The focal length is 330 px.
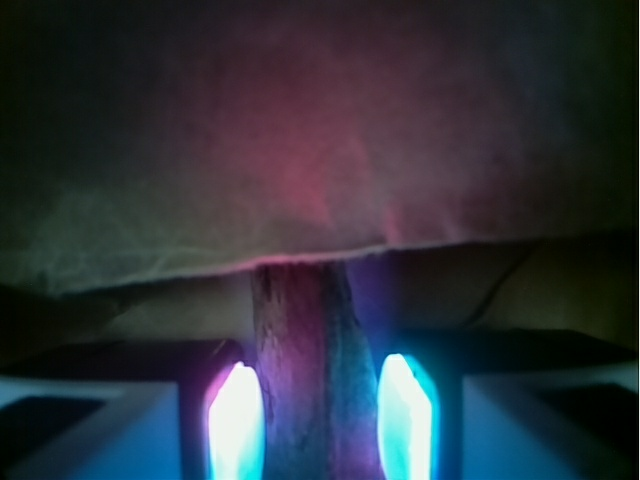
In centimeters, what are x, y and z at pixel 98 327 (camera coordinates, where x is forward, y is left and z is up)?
(7.3, 4.7, -1.9)

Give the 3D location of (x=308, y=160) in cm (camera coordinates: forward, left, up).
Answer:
(6.7, -0.1, 1.7)

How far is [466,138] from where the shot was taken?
0.210 ft

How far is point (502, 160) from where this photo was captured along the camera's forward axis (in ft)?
0.21

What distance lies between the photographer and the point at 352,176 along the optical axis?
0.221 ft

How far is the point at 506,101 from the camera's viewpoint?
62 mm

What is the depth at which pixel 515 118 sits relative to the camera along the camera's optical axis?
0.205 feet

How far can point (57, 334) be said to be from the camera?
0.240 feet

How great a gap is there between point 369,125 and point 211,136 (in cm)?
3.2

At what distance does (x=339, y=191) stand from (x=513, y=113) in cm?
3.8

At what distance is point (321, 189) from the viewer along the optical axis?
0.07m

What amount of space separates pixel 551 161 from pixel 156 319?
0.09m

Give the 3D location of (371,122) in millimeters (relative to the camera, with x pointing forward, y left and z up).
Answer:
(66, -14, 25)

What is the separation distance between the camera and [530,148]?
0.206ft

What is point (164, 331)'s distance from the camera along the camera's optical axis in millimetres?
72
